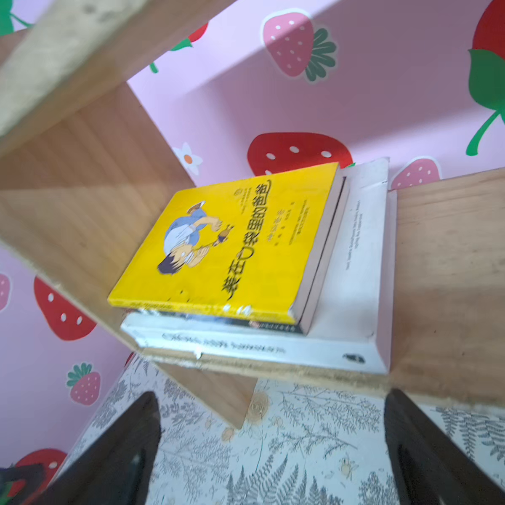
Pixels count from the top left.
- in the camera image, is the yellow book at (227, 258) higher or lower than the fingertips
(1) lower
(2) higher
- (2) higher
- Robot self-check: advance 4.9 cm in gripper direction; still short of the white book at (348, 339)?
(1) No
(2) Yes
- (2) Yes
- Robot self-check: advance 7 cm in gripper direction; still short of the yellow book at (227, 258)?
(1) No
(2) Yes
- (2) Yes
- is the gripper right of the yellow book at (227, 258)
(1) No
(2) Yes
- (2) Yes
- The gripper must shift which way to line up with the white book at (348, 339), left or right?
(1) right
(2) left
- (1) right
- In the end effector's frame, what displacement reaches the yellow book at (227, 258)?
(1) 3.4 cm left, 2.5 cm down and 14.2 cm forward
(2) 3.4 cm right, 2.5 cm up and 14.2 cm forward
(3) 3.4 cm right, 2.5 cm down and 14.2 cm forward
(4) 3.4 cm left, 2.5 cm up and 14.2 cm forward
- (1) 3.4 cm left, 2.5 cm down and 14.2 cm forward
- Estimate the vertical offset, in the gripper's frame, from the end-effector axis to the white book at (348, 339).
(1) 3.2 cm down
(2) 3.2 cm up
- (1) 3.2 cm down
